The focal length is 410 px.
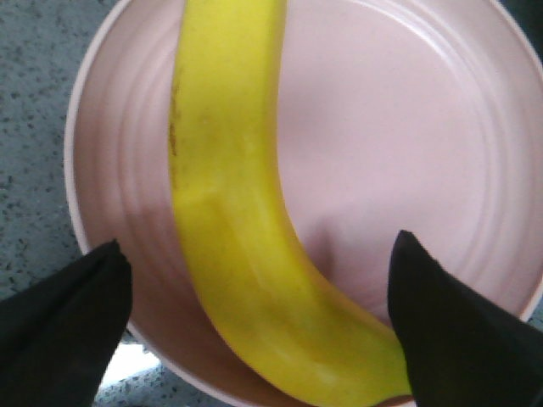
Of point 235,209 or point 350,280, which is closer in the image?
point 235,209

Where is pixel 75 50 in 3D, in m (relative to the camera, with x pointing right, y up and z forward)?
(-0.084, 0.057, 0.179)

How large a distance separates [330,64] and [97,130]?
103mm

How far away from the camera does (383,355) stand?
4.48 inches

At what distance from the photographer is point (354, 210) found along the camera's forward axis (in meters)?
0.18

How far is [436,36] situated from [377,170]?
2.70 inches

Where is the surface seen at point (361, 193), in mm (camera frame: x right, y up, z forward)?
(39, -4, 183)

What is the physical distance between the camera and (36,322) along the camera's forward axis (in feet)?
0.23

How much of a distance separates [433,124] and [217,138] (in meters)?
0.12

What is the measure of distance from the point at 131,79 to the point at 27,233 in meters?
0.07

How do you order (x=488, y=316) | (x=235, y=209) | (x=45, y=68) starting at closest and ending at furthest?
(x=488, y=316) → (x=235, y=209) → (x=45, y=68)

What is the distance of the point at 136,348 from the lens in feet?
0.54

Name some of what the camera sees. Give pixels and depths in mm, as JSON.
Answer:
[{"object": "banana", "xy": [237, 236], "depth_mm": 114}, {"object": "plate", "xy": [399, 127], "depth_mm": 189}]

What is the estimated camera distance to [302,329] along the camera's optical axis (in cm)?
11.3

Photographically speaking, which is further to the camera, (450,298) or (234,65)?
(234,65)

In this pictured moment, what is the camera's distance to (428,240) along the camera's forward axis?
7.18 inches

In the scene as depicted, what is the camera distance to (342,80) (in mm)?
188

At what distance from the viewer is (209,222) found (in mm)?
116
